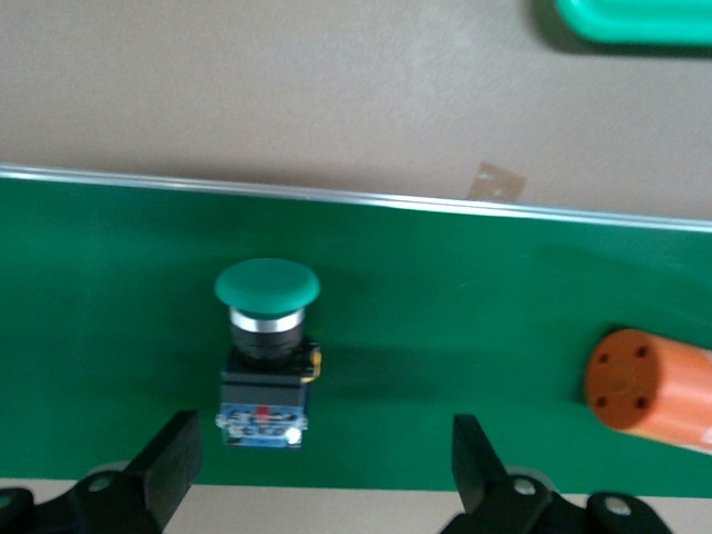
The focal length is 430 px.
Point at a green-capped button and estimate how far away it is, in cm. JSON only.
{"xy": [265, 286], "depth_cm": 16.9}
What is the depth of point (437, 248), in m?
0.186
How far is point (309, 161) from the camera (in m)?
0.237
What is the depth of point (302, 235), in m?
0.180
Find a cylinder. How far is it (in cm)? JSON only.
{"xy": [649, 383], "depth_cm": 18.3}
